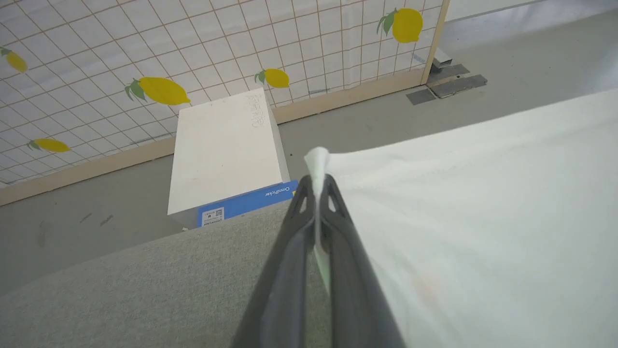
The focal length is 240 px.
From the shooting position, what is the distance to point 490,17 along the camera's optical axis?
84.0 cm

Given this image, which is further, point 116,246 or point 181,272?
point 116,246

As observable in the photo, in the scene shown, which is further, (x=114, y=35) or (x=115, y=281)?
(x=114, y=35)

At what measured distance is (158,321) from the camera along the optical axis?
0.14m

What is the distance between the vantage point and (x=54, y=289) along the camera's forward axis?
0.564ft

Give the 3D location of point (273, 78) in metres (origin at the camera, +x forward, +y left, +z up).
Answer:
(0.569, 0.079, 0.208)

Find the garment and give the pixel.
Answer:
[483,218]

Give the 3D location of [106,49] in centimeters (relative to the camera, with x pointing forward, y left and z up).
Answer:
(43.0, 37.4, 21.7)

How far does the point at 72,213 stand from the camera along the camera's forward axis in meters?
0.63

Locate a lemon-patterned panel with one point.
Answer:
[145, 48]

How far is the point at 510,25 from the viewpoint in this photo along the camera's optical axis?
0.80m

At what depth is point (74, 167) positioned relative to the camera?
0.63 m

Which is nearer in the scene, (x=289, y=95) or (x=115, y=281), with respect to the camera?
(x=115, y=281)

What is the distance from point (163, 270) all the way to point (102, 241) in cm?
58.0

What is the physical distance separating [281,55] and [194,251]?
470 mm

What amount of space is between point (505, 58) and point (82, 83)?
1111 millimetres

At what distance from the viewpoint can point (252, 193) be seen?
0.43 m

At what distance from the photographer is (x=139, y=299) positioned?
5.97 inches

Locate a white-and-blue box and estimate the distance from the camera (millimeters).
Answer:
[224,145], 499 millimeters

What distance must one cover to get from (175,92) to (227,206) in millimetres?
306
